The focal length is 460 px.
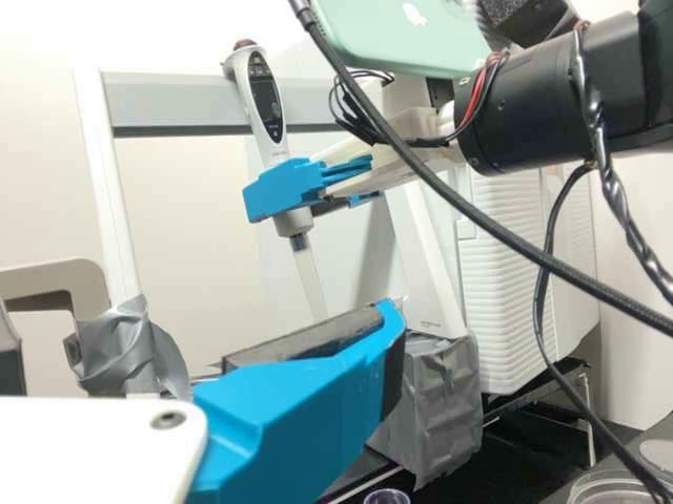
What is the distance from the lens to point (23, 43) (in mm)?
591

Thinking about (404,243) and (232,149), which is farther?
(232,149)

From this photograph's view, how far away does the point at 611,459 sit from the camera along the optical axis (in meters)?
0.40

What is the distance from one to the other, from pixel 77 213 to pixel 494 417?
58.2 cm

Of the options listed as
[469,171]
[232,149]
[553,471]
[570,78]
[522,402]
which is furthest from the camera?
[232,149]

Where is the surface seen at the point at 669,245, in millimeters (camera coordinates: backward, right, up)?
(-638, 457, 10)

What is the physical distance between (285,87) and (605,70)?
311 mm

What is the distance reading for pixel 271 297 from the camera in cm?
72.0

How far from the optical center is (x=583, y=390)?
661 mm

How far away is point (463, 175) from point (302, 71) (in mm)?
256

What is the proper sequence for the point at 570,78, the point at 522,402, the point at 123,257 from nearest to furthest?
the point at 570,78, the point at 123,257, the point at 522,402

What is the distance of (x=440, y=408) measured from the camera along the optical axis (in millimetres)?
434

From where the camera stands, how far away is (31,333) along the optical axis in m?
0.61

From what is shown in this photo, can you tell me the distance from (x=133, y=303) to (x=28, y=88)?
1.437 feet

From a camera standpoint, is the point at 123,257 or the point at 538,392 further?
the point at 538,392

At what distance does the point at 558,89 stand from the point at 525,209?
1.132 ft

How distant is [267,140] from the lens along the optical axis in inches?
15.45

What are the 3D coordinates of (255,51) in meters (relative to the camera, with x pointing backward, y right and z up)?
(-0.391, -0.069, 0.170)

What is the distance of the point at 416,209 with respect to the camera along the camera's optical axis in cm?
46.1

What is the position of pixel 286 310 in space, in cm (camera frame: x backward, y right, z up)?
(-69.7, -7.6, -8.8)

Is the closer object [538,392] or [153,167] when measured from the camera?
[538,392]

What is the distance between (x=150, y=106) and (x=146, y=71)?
30 mm

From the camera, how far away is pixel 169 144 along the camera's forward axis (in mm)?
736
